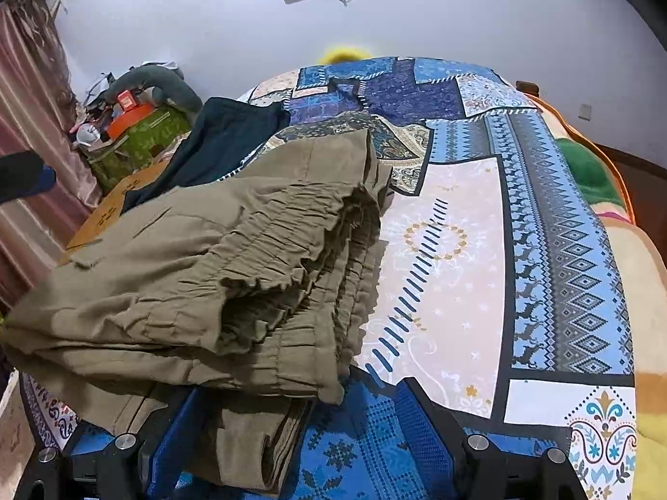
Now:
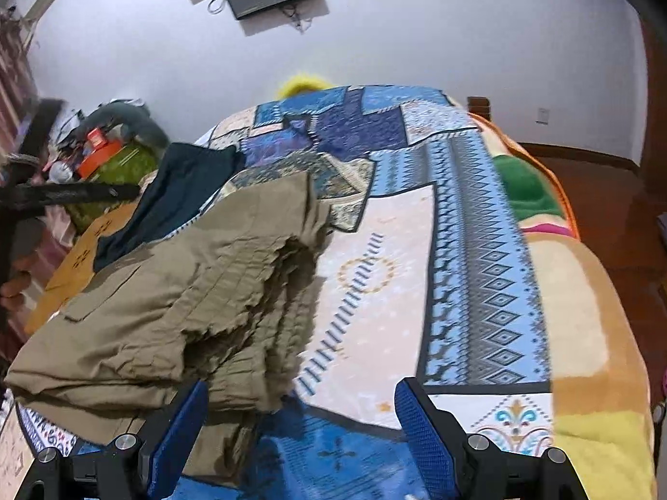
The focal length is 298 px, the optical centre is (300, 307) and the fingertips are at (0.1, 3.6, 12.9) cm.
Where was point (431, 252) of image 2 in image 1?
[505, 224]
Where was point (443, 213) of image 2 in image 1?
[511, 187]
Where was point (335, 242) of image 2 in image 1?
[397, 204]
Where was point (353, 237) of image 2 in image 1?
[415, 201]
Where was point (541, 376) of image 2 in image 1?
[625, 368]
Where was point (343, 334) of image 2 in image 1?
[417, 302]
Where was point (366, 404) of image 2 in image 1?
[451, 386]
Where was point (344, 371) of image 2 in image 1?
[423, 345]
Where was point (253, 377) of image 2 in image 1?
[319, 354]
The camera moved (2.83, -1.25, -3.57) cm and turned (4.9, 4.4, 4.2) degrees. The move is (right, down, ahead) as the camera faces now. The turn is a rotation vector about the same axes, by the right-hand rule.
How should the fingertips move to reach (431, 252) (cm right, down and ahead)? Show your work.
Match in image 1: (505, 224)
Lens distortion: too large to triangulate
Estimated depth ≈ 24.3 cm
Right of the camera ≈ 11.6 cm
Down from the camera ≈ -4.9 cm
Offset = (right, down, depth) - fingertips = (11.6, -4.9, 24.3) - (0.1, 3.6, 12.9) = (11.5, -8.5, 11.4) cm
Would the fingertips close on that exact spot? no
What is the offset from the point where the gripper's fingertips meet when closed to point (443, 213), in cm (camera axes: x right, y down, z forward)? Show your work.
Match in image 1: (511, 187)
Lens distortion: too large to triangulate
Estimated depth ≈ 27.6 cm
Right of the camera ≈ 15.1 cm
Down from the camera ≈ -9.9 cm
Offset = (right, down, depth) - fingertips = (15.1, -9.9, 27.6) - (0.1, 3.6, 12.9) = (15.0, -13.5, 14.7) cm
Would the fingertips close on that exact spot? no
